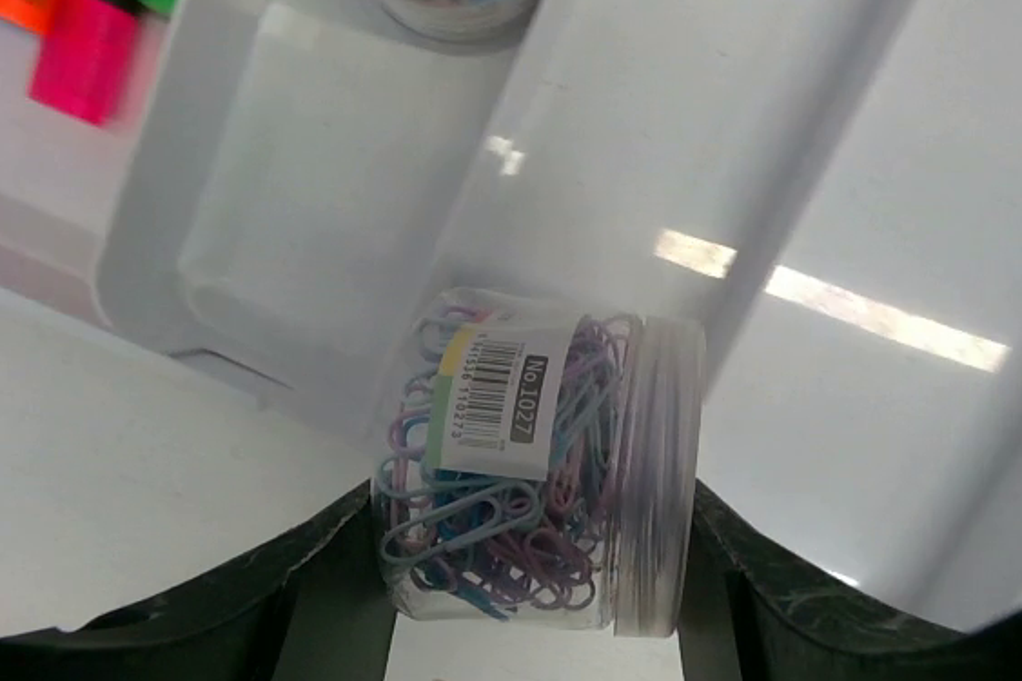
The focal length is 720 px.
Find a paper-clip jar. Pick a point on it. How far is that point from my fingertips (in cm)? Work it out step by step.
Where the fingertips would meet: at (538, 492), depth ≈ 14.9 cm
Paper-clip jar: at (541, 469), depth ≈ 11.6 cm
Forward = object depth - fingertip depth = 11.6 - 14.9 = -3.3 cm
Right of the fingertips ≈ 0.2 cm
Down from the fingertips ≈ -0.7 cm
Total distance = sqrt(forward^2 + right^2 + down^2) = sqrt((-3.3)^2 + 0.2^2 + (-0.7)^2) = 3.4 cm
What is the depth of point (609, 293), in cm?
21.1
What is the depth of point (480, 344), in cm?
12.6
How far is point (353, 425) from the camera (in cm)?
22.8
